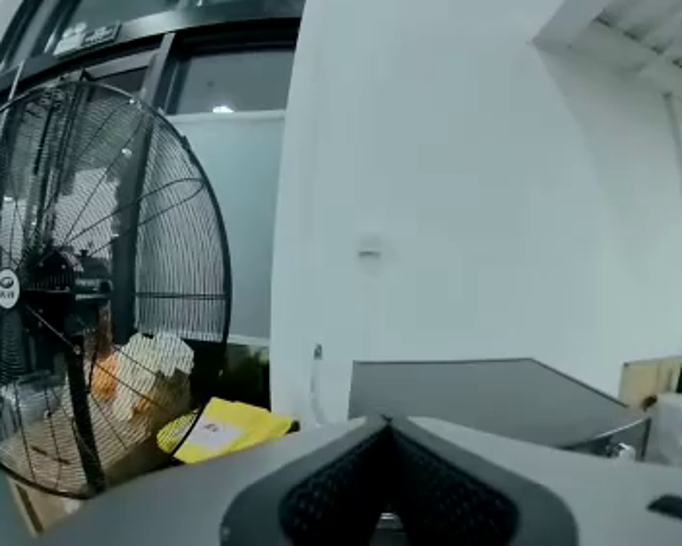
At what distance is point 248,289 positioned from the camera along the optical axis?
1520mm

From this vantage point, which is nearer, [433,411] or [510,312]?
[433,411]

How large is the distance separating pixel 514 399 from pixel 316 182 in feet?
3.252

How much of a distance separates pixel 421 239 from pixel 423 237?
11mm

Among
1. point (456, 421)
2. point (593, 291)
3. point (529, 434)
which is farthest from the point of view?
point (593, 291)

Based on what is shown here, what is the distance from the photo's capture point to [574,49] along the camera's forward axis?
1.069m

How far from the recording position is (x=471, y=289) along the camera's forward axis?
1.102 meters

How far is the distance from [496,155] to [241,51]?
1.716 m

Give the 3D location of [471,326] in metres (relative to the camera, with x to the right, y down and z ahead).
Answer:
(0.526, 0.220, 1.101)

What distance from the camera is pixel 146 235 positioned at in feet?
5.118

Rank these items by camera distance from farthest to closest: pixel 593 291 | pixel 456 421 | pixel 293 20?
pixel 293 20 → pixel 593 291 → pixel 456 421

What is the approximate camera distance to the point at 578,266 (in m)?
1.073

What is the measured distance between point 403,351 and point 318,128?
0.968 meters

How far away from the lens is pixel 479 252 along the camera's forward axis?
1101 mm

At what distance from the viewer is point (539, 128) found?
3.565 feet

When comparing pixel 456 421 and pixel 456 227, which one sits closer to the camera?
pixel 456 421

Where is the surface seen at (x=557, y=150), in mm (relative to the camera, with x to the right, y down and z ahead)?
(989, -583, 1082)

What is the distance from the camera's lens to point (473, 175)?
1.103m

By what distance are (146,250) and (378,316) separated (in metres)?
1.370

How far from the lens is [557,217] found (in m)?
1.081

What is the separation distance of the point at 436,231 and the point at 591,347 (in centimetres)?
95.6

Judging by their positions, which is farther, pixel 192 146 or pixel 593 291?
pixel 192 146

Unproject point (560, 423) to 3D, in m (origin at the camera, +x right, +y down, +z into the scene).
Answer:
(0.388, 0.276, 0.406)
